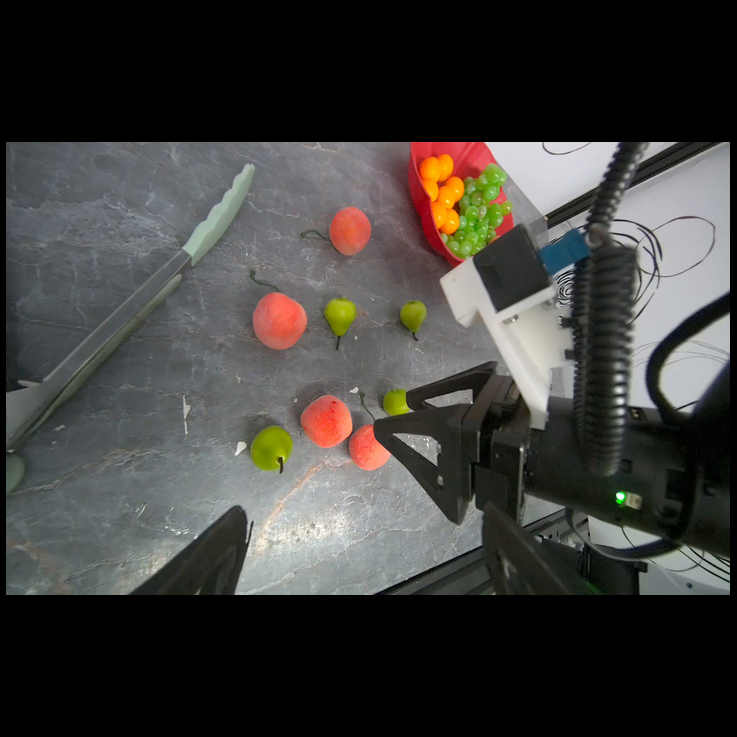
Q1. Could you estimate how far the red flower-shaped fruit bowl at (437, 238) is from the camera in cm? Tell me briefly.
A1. The red flower-shaped fruit bowl at (437, 238) sits about 32.2 centimetres away.

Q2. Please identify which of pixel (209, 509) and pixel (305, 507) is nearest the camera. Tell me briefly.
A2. Pixel (209, 509) is nearer.

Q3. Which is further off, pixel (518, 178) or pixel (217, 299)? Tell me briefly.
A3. Pixel (518, 178) is the more distant one.

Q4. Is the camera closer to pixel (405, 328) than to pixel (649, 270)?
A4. yep

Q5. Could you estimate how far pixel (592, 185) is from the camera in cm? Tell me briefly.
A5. Looks like 66.0 centimetres.

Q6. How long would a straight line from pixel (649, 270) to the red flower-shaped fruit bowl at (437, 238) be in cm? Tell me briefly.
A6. Close to 63.0 centimetres.

